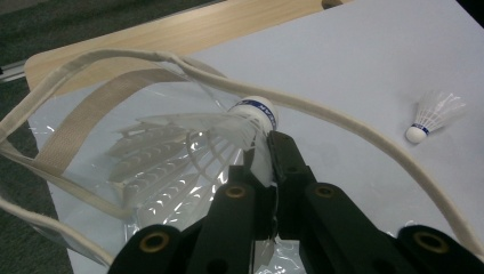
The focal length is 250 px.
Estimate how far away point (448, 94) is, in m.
0.355
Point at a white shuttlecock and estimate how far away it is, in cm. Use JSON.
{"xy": [441, 105], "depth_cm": 35.9}
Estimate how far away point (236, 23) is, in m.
0.450
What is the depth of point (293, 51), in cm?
41.8
